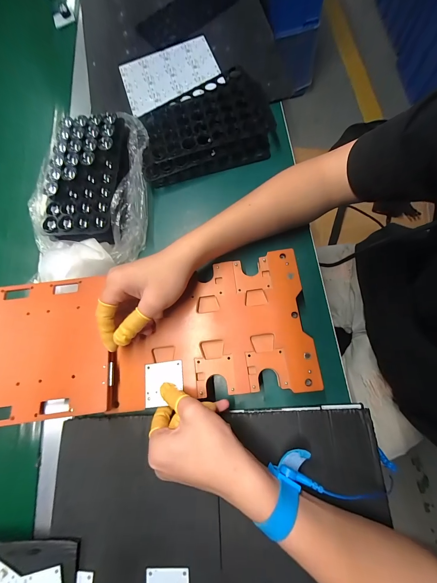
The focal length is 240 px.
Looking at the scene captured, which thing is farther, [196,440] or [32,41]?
[32,41]

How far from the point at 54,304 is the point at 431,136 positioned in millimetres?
421

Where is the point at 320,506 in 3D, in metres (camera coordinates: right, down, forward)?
(0.092, 0.194, 0.216)

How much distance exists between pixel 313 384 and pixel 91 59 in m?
0.700

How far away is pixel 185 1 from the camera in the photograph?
47.3cm

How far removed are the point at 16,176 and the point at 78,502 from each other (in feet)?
4.345

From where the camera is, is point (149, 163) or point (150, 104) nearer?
point (149, 163)

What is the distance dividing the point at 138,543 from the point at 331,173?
0.469m

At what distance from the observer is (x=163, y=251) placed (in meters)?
0.268

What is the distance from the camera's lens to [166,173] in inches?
14.77

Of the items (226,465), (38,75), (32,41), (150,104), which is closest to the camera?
(226,465)

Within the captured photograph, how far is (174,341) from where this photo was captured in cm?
29.2

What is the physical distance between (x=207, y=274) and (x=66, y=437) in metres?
0.265

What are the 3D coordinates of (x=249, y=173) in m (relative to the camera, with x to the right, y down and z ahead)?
(0.052, -0.196, 0.397)

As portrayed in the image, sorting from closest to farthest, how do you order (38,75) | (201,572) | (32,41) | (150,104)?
(201,572), (150,104), (32,41), (38,75)

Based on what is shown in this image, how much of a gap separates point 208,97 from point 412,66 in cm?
141.5

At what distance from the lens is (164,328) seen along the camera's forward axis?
29.7 cm

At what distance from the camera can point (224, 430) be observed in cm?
22.1

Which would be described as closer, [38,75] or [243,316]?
[243,316]

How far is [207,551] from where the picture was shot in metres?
0.253

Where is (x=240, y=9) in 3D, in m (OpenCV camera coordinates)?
(0.043, -0.541, 0.460)

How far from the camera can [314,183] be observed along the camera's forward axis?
287 mm

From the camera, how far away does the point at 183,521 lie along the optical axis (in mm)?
263
